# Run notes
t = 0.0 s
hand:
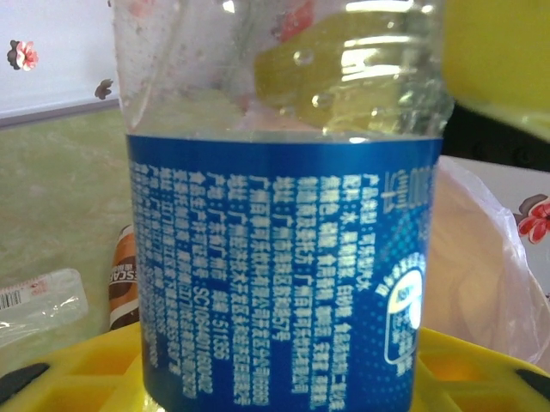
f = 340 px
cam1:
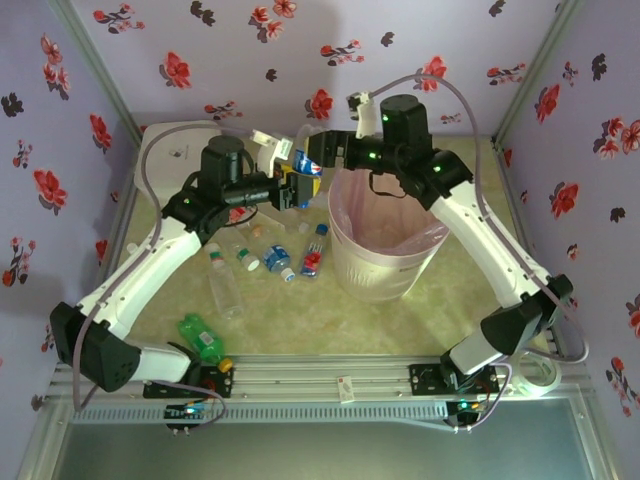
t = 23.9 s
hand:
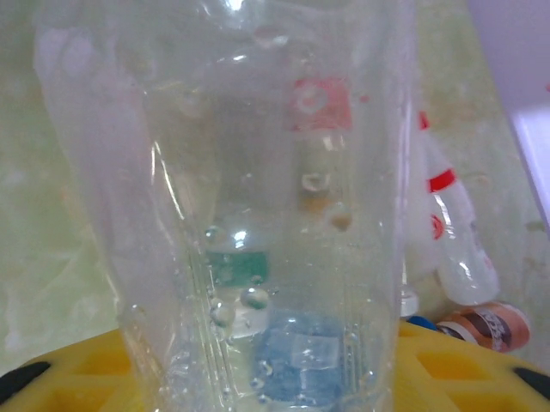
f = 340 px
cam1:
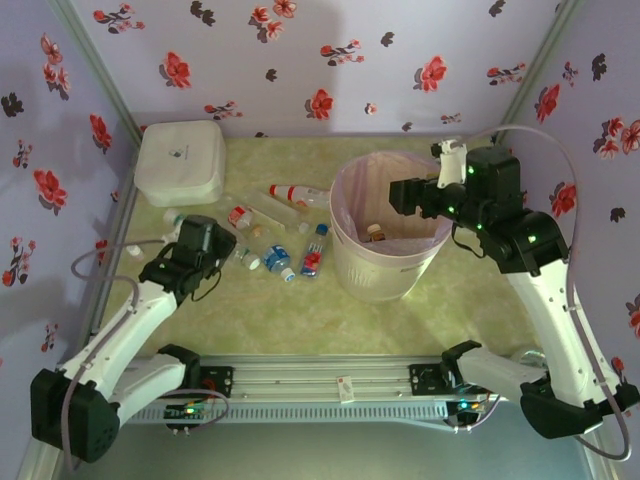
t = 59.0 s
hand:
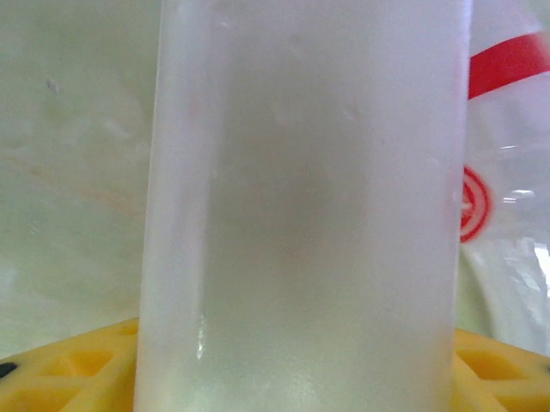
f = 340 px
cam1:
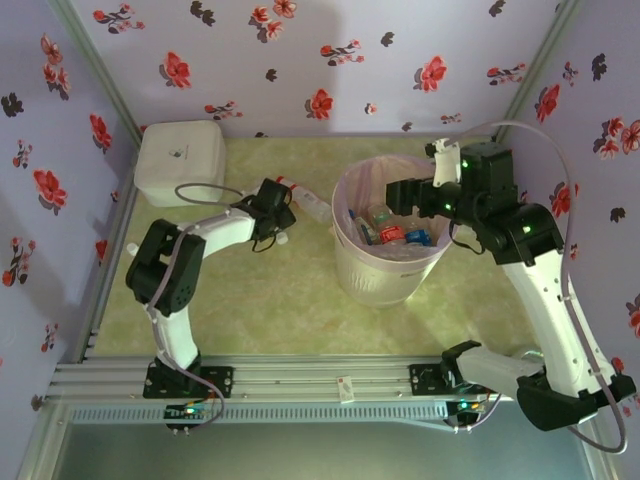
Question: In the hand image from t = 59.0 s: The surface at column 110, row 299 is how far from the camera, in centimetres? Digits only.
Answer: 11.0

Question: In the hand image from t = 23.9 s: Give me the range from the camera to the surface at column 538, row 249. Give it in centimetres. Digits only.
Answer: 57.8

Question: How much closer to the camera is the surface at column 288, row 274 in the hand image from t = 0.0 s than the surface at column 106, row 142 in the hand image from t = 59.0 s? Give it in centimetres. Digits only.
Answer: 6.4

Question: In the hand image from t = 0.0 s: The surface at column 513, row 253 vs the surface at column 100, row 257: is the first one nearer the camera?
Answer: Yes.

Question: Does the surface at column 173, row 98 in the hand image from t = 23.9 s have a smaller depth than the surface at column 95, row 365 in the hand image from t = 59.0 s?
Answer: No.

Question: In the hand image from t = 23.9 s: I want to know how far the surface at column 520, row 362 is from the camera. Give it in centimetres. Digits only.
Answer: 6.5

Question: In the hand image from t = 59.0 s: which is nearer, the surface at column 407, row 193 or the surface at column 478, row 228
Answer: surface at column 407, row 193

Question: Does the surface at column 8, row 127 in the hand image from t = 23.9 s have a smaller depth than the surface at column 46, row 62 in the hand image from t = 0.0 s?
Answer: Yes.

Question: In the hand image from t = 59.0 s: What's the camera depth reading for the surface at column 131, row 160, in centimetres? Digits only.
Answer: 11.3

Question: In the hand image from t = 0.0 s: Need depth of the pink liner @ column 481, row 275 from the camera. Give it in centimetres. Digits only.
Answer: 30.1

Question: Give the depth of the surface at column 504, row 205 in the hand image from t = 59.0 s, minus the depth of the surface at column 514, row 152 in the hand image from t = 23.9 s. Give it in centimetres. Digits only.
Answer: -39.6

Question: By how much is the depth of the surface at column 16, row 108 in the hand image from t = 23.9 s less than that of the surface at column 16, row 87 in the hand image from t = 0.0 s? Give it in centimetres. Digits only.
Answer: 31.0

